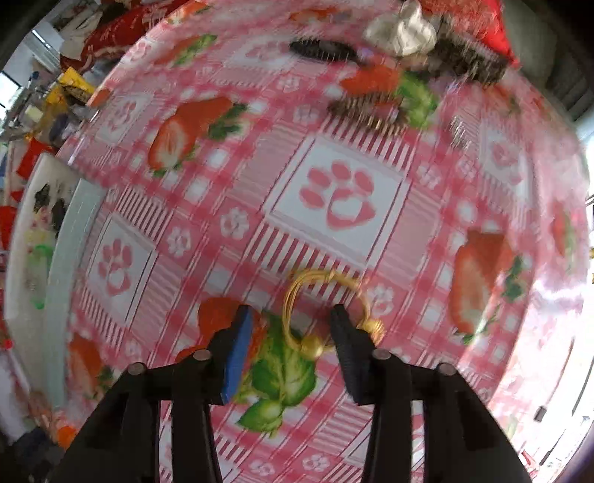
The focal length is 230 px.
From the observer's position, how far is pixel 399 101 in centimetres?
13.4

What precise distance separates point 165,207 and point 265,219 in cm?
7.5

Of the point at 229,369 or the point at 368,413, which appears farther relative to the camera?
the point at 368,413

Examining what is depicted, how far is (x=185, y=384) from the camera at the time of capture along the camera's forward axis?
0.187 ft

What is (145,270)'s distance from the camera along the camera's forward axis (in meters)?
0.136

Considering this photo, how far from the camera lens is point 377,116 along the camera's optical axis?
0.135 metres

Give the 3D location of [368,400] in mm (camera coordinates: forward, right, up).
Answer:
(64, 26, -56)

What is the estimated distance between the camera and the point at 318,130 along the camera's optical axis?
0.147 metres

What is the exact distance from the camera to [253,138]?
0.149 m

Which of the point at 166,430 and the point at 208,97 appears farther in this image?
the point at 208,97

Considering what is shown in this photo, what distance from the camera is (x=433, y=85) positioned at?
0.506 ft

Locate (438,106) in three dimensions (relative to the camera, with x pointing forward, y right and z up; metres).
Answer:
(0.149, 0.126, 0.122)

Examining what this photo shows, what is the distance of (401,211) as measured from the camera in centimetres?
13.3

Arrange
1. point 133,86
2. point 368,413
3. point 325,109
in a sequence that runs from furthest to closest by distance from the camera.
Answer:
point 133,86 > point 325,109 > point 368,413

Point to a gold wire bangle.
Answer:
(327, 312)

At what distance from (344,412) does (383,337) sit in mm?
54

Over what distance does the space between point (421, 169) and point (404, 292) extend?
3.34 inches
